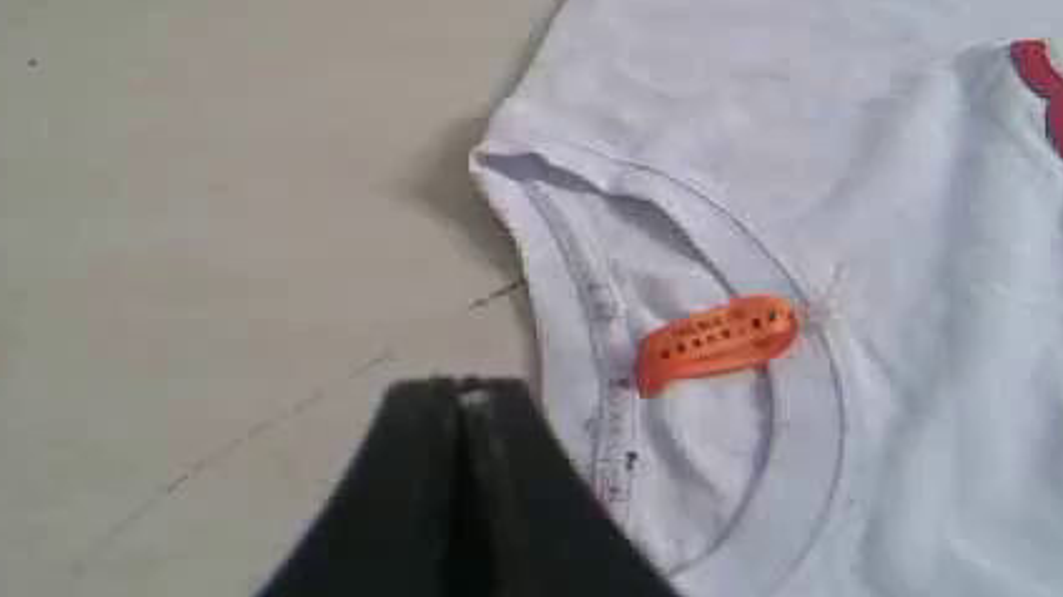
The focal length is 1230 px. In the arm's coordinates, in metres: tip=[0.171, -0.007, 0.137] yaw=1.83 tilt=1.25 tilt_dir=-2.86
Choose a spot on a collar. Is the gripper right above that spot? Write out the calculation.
Collar: pixel (587, 322)
Spot straight below the gripper: below the picture
Error right in the picture ≈ 0.034 m
Error up in the picture ≈ 0.183 m
Picture right, in the arm's axes = (cos(yaw), sin(yaw)) = (cos(1.83), sin(1.83)) = (-0.256, 0.967)
Picture up, in the arm's axes = (-sin(yaw), cos(yaw)) = (-0.967, -0.256)
Move = error right × picture right + error up × picture up = 0.034 × (-0.256, 0.967) + 0.183 × (-0.967, -0.256) = (-0.186, -0.014) m
New position = tip + move = (0.171, -0.007) + (-0.186, -0.014) = (-0.015, -0.021) m
Length of the move = √((-0.186)² + (-0.014)²) = 0.187 m
Lined up (within 0.02 m)? 0.187 ≥ 0.02, so no
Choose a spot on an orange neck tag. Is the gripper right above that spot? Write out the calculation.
Orange neck tag: pixel (720, 342)
Spot straight below the gripper: below the picture
Error right in the picture ≈ 0.070 m
Error up in the picture ≈ 0.165 m
Picture right, in the arm's axes = (cos(yaw), sin(yaw)) = (cos(1.83), sin(1.83)) = (-0.256, 0.967)
Picture up, in the arm's axes = (-sin(yaw), cos(yaw)) = (-0.967, -0.256)
Move = error right × picture right + error up × picture up = 0.070 × (-0.256, 0.967) + 0.165 × (-0.967, -0.256) = (-0.177, 0.025) m
New position = tip + move = (0.171, -0.007) + (-0.177, 0.025) = (-0.006, 0.018) m
Length of the move = √((-0.177)² + 0.025²) = 0.179 m
Lined up (within 0.02 m)? 0.179 ≥ 0.02, so no
